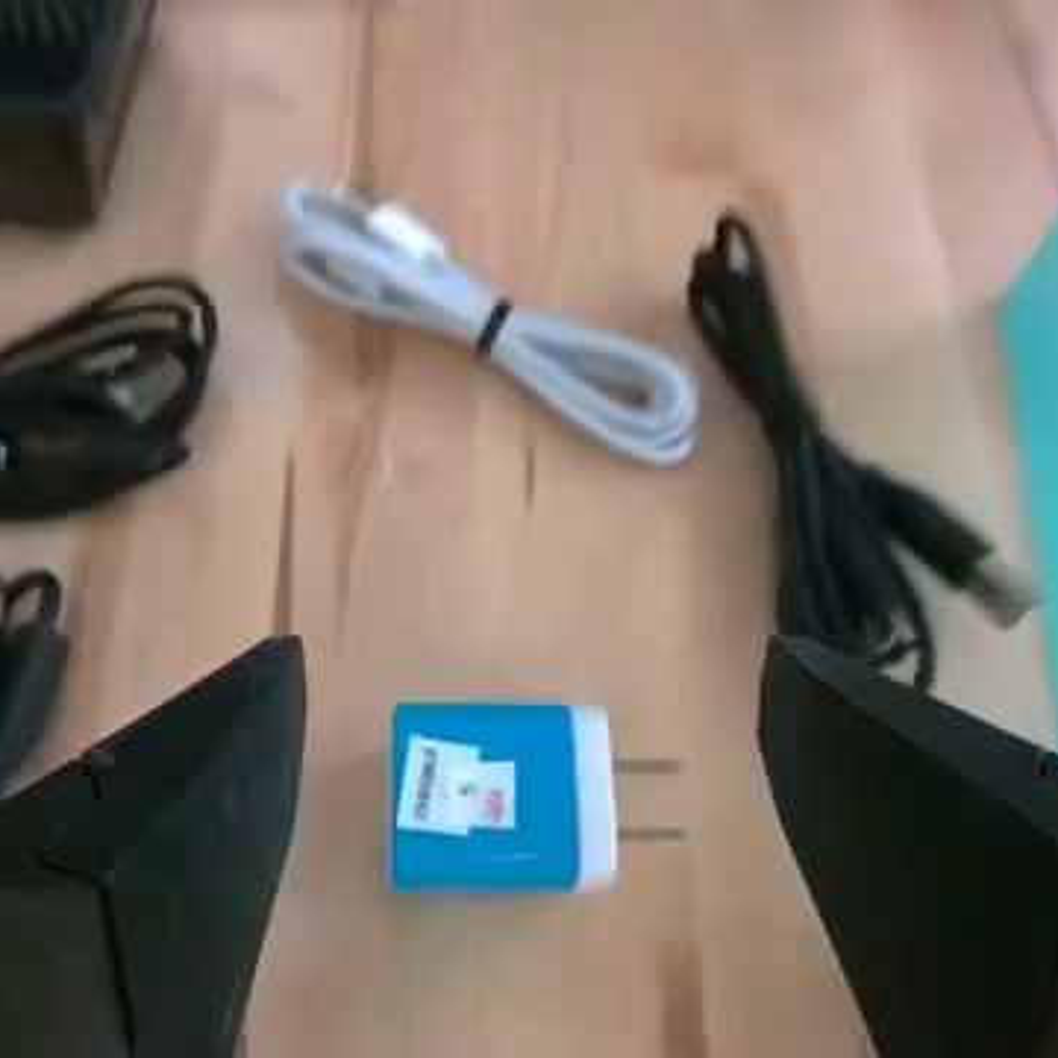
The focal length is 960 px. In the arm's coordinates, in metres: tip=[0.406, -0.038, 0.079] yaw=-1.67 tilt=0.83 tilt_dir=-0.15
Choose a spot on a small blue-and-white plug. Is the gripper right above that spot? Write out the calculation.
Small blue-and-white plug: at (504, 794)
Going straight down, the gripper lands at: (501, 792)
Error right in the picture ≈ 0.000 m
Error up in the picture ≈ 0.000 m
Picture right, in the arm's axes = (cos(yaw), sin(yaw)) = (cos(-1.67), sin(-1.67)) = (-0.099, -0.995)
Picture up, in the arm's axes = (-sin(yaw), cos(yaw)) = (0.995, -0.099)
Move = error right × picture right + error up × picture up = 0.000 × (-0.099, -0.995) + 0.000 × (0.995, -0.099) = (0.000, 0.000) m
Goal = tip + move = (0.406, -0.038) + (0.000, 0.000) = (0.406, -0.038) m
Length of the move = √(0.000² + 0.000²) = 0.000 m
Lined up (within 0.02 m)? 0.000 < 0.02, so yes
